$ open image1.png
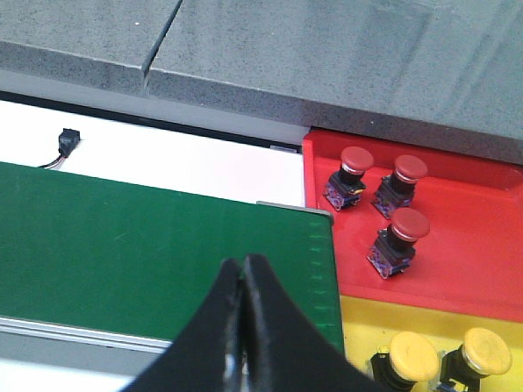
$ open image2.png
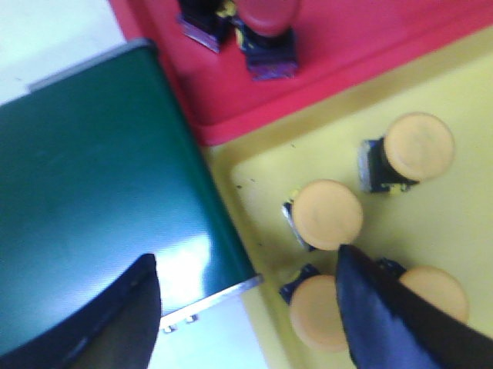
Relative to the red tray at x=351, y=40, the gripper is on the left.
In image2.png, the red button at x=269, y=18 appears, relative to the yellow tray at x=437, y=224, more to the left.
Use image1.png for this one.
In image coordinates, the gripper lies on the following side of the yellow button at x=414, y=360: left.
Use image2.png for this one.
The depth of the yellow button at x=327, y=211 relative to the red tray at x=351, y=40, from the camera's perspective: closer.
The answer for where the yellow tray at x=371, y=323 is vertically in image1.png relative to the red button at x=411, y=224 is down.
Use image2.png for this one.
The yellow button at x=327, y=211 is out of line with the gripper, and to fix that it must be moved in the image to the left.
